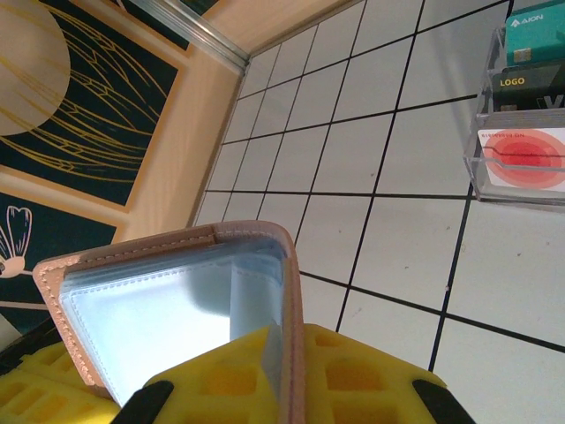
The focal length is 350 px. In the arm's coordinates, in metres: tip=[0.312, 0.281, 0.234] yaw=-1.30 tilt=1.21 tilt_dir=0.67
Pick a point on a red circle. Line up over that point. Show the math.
Red circle: pixel (520, 150)
Spot straight below the gripper: (542, 395)
Gap right in the picture ≈ 0.053 m (as if seen from straight overhead; perspective puts the point's pixel left of the landing spot)
Gap up in the picture ≈ 0.142 m
Picture right, in the arm's axes = (cos(yaw), sin(yaw)) = (cos(-1.30), sin(-1.30)) = (0.267, -0.964)
Picture up, in the arm's axes = (-sin(yaw), cos(yaw)) = (0.964, 0.267)
Move = gap right × picture right + gap up × picture up = 0.053 × (0.267, -0.964) + 0.142 × (0.964, 0.267) = (0.151, -0.013) m
Goal = tip + move = (0.312, 0.281) + (0.151, -0.013) = (0.463, 0.268) m
Length of the move = √(0.151² + (-0.013)²) = 0.152 m
Lined up already (within 0.02 m)? 0.152 ≥ 0.02, so no
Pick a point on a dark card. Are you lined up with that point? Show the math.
Dark card: pixel (530, 81)
Spot straight below the gripper: (542, 395)
Gap right in the picture ≈ 0.077 m (as if seen from straight overhead; perspective puts the point's pixel left of the landing spot)
Gap up in the picture ≈ 0.180 m
Picture right, in the arm's axes = (cos(yaw), sin(yaw)) = (cos(-1.30), sin(-1.30)) = (0.267, -0.964)
Picture up, in the arm's axes = (-sin(yaw), cos(yaw)) = (0.964, 0.267)
Move = gap right × picture right + gap up × picture up = 0.077 × (0.267, -0.964) + 0.180 × (0.964, 0.267) = (0.194, -0.026) m
Goal = tip + move = (0.312, 0.281) + (0.194, -0.026) = (0.506, 0.255) m
Length of the move = √(0.194² + (-0.026)²) = 0.196 m
Lined up (within 0.02 m)? 0.196 ≥ 0.02, so no
